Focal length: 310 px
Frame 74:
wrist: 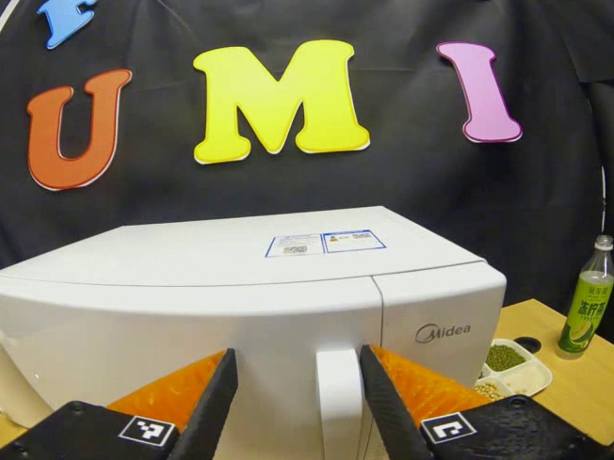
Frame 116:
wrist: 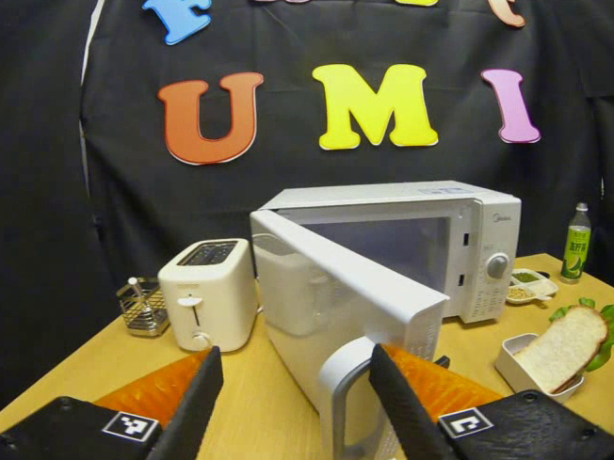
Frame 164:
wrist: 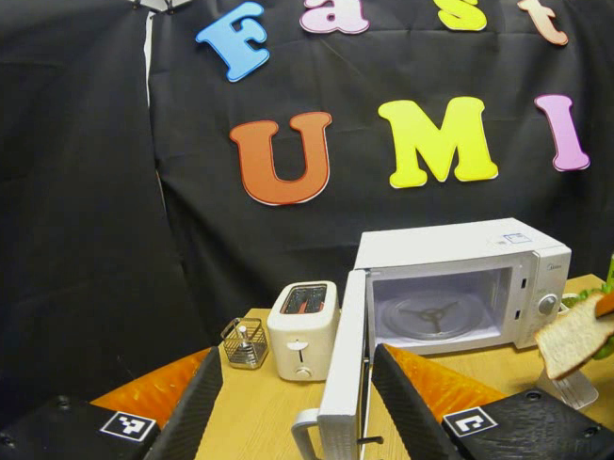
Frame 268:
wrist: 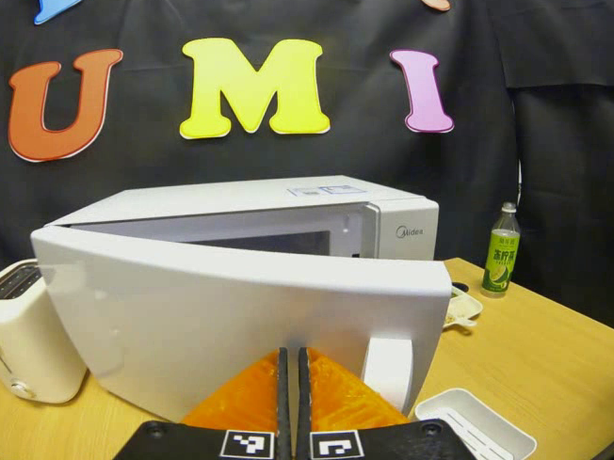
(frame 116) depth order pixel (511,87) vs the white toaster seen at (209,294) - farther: Pixel (511,87)
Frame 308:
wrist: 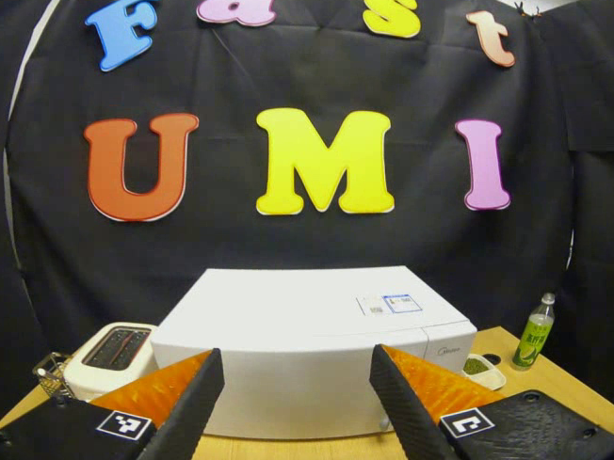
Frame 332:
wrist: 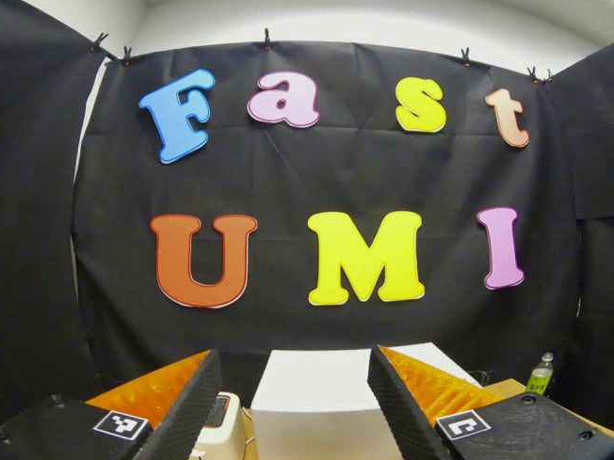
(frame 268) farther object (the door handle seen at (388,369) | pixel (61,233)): Pixel (61,233)
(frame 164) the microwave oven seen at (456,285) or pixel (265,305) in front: The microwave oven seen at (456,285)
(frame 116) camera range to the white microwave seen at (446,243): 17.0in
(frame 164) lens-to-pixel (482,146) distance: 30.4in
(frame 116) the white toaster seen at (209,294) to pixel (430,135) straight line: 29.7in
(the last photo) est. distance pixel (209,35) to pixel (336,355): 51.9in
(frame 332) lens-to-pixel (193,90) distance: 32.9in
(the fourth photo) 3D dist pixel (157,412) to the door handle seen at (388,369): 10.2in
